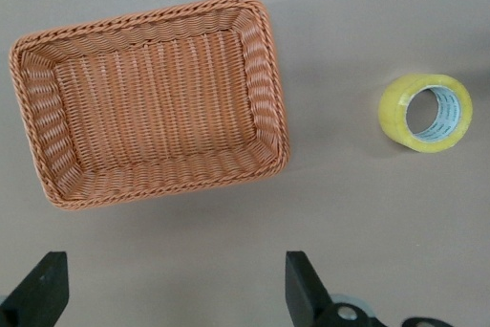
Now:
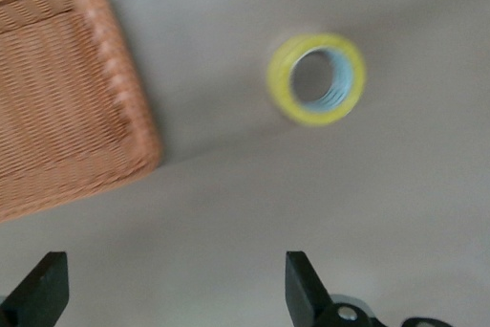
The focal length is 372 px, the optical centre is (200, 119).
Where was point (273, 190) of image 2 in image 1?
[370, 209]
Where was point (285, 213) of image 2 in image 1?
[377, 232]
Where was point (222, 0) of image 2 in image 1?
[351, 37]
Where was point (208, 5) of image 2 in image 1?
[340, 39]
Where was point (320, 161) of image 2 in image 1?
[416, 188]
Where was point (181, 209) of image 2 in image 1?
[285, 214]
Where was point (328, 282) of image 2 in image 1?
[408, 307]
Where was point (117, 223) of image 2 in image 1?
[228, 218]
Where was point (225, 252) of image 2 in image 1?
[318, 261]
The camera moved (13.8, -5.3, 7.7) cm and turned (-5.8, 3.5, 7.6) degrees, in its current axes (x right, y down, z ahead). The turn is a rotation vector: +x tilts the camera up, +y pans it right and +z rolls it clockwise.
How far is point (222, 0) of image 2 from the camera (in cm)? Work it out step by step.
Same point in image 1: (351, 37)
Lens distortion: small
Without the rotation = (351, 37) rotated by (5.8, -3.5, -7.6) degrees = (315, -19)
Parallax in x = 315 − 222 = 93 px
Pixels from centre = 315 − 200 = 115 px
Depth = (focal length × move right − pixels from centre × move ahead) / parallax = (372 × 13.8 − 115 × 7.7) / 93 = (5133.6 − 885.5) / 93 = 4248.1 / 93 = 45.7 cm
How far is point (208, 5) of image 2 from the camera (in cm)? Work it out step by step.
Same point in image 1: (340, 39)
Lens distortion: small
Without the rotation = (340, 39) rotated by (5.8, -3.5, -7.6) degrees = (304, -16)
Parallax in x = 304 − 208 = 96 px
Pixels from centre = 304 − 200 = 104 px
Depth = (focal length × move right − pixels from centre × move ahead) / parallax = (372 × 13.8 − 104 × 7.7) / 96 = (5133.6 − 800.8) / 96 = 4332.8 / 96 = 45.1 cm
